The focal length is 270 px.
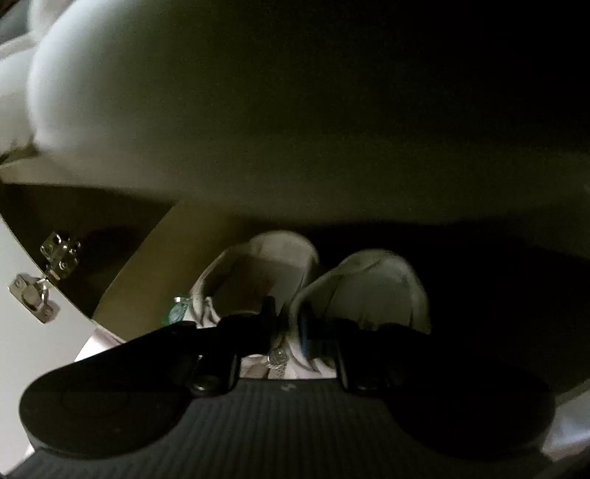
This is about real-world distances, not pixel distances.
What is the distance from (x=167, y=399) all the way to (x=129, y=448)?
0.02m

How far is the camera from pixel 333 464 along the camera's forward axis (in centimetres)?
3.6

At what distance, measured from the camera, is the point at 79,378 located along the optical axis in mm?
48

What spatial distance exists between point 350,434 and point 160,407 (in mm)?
41

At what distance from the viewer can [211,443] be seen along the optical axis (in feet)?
0.13

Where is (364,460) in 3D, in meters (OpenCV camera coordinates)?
(0.014, 0.039, 0.036)

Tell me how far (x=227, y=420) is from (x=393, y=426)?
0.115ft

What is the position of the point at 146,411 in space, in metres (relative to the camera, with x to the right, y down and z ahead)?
(-0.031, 0.037, 0.045)

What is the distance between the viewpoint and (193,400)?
54mm

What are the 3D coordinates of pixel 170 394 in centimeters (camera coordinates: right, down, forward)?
(-2.8, 3.6, 5.4)

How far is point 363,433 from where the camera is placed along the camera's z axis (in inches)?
1.73

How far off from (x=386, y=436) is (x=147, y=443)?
0.05 meters

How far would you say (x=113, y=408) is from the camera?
1.68 inches

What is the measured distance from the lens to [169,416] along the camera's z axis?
4.6 cm

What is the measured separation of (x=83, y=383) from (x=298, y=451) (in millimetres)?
53

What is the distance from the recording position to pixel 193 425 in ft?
0.15

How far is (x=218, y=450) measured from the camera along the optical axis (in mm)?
39
